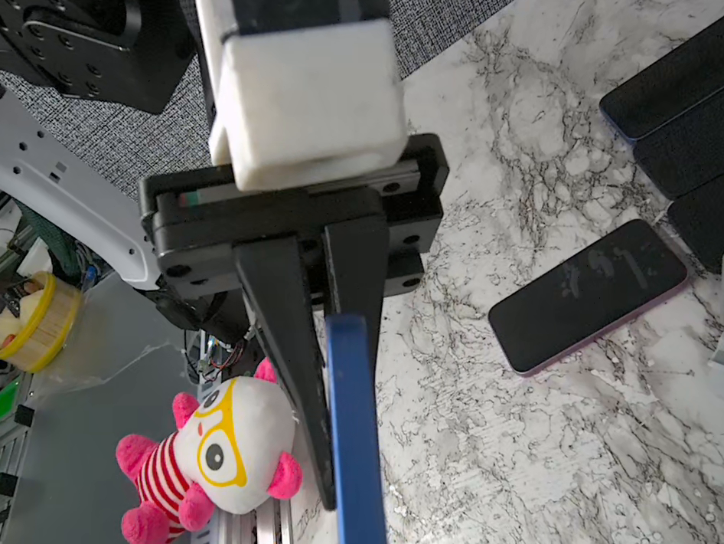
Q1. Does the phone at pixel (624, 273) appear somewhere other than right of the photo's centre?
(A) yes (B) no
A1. (B) no

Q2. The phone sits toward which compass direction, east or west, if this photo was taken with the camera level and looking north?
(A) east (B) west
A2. (A) east

